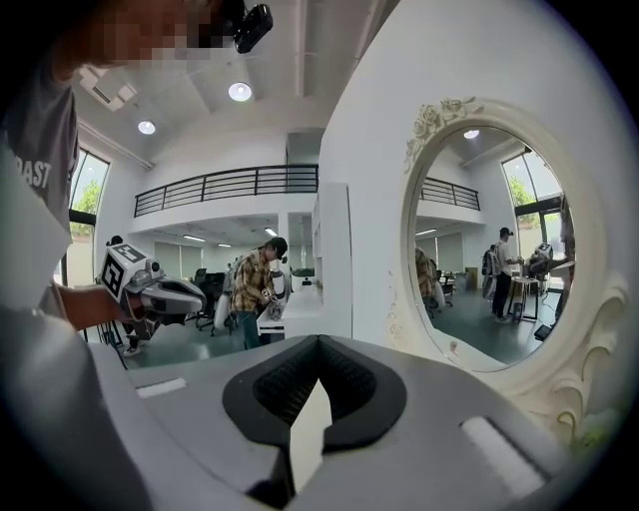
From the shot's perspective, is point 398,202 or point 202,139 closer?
point 398,202

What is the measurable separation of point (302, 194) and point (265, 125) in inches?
103.78

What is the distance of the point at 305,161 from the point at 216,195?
258.7 centimetres

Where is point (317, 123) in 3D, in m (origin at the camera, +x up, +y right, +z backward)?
(3.823, -0.094, -3.518)

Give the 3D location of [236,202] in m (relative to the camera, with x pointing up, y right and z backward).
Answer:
(1.288, -2.018, -3.233)

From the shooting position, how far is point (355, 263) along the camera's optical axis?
44.76 inches

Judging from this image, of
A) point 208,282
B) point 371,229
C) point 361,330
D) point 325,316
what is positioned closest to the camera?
point 371,229

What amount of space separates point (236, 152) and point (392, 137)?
461.7 cm

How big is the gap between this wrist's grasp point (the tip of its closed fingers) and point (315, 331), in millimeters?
1258

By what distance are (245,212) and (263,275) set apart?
8.289 feet

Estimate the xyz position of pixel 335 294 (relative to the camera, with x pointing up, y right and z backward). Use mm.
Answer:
(-329, 131, -1234)

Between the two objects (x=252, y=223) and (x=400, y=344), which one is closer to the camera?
(x=400, y=344)

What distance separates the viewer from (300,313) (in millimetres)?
1292

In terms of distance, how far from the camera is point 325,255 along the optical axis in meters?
1.23

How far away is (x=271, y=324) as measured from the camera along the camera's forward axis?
1.22m

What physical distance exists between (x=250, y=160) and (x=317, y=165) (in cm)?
182.5

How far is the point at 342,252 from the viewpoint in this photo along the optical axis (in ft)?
4.08

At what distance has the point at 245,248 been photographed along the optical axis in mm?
5621

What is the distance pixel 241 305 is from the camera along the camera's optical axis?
4.072ft

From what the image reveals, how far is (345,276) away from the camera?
1.24m

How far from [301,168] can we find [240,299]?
11.342ft

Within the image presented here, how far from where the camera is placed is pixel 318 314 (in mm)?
1239

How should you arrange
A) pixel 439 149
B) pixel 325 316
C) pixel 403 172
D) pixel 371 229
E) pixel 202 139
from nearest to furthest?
pixel 439 149
pixel 403 172
pixel 371 229
pixel 325 316
pixel 202 139

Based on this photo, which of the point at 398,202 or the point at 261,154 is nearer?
the point at 398,202

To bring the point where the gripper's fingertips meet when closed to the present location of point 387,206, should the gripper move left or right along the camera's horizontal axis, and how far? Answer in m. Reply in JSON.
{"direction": "right", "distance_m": 0.291}

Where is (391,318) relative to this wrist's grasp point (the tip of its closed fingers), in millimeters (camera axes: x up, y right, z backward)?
(-208, 302, -454)

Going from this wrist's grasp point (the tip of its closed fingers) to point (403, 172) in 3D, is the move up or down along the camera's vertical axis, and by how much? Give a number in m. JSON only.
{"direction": "up", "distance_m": 0.328}
